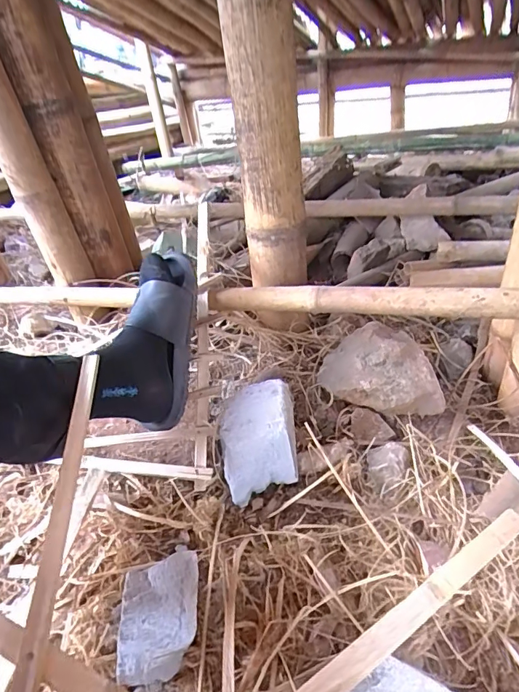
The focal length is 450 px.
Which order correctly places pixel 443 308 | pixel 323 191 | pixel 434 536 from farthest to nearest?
1. pixel 323 191
2. pixel 443 308
3. pixel 434 536

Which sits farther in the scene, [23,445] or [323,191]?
[323,191]

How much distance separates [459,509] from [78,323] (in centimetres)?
85.0

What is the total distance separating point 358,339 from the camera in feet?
2.503

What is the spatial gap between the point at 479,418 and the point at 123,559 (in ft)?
1.853

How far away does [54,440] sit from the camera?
0.526m

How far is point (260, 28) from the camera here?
26.45 inches

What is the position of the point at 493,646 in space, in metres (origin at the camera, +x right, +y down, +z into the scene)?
(0.242, 0.311, 0.466)

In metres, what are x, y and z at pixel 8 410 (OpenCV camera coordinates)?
(-0.272, 0.070, 0.488)

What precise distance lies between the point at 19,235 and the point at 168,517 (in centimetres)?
137.1

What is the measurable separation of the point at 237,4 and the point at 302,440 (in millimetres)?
673

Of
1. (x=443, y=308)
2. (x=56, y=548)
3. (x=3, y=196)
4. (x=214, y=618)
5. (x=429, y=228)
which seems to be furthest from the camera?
(x=3, y=196)

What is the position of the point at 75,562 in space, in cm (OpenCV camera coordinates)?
(-21.7, 25.6, 53.1)

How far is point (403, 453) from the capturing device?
61.4 cm

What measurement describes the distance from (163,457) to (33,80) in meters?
0.690

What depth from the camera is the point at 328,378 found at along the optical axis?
2.384 ft

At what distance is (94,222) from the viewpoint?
3.221ft

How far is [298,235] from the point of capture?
79.2cm

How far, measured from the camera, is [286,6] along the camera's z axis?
70.8cm

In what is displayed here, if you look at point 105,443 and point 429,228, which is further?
point 429,228

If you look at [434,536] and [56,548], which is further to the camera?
[434,536]

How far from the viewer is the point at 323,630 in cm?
46.5

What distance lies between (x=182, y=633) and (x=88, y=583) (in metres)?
0.136
